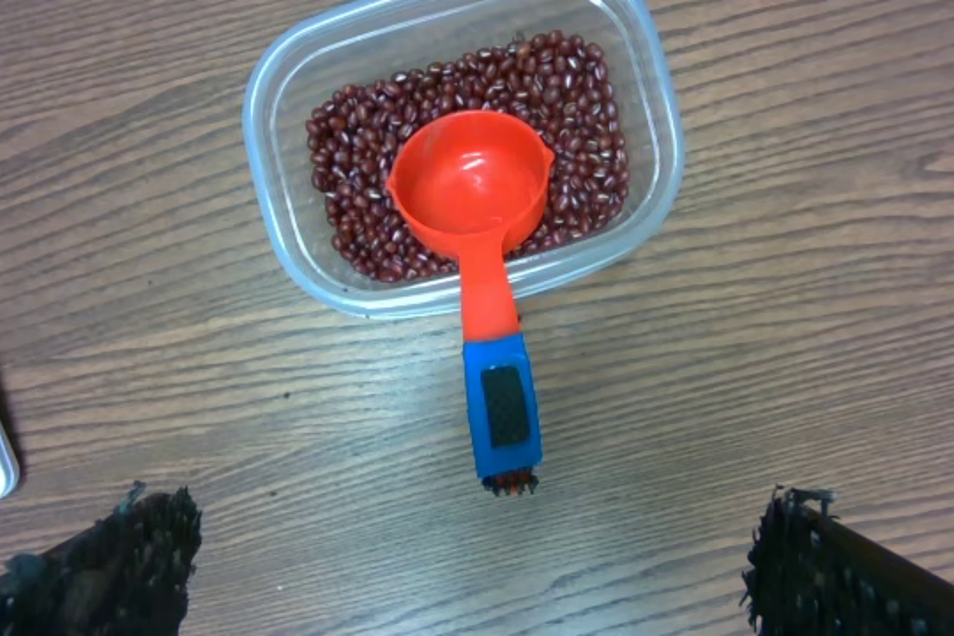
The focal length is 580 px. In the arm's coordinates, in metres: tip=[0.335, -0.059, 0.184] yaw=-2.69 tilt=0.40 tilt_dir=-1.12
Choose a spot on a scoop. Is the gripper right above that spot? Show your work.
Scoop: at (470, 175)
Where the gripper would land: (484, 411)
Error right in the image ≈ -0.007 m
Error up in the image ≈ 0.091 m
Image right, in the arm's axes = (cos(yaw), sin(yaw)) = (cos(-2.69), sin(-2.69)) = (-0.900, -0.436)
Image up, in the arm's axes = (-sin(yaw), cos(yaw)) = (0.436, -0.900)
Move = error right · image right + error up · image up = -0.007 · (-0.900, -0.436) + 0.091 · (0.436, -0.900) = (0.046, -0.079) m
Goal = tip + move = (0.335, -0.059) + (0.046, -0.079) = (0.381, -0.138) m
Length of the move = √(0.046² + (-0.079)²) = 0.091 m
Lined up (within 0.02 m)? 0.091 ≥ 0.02, so no
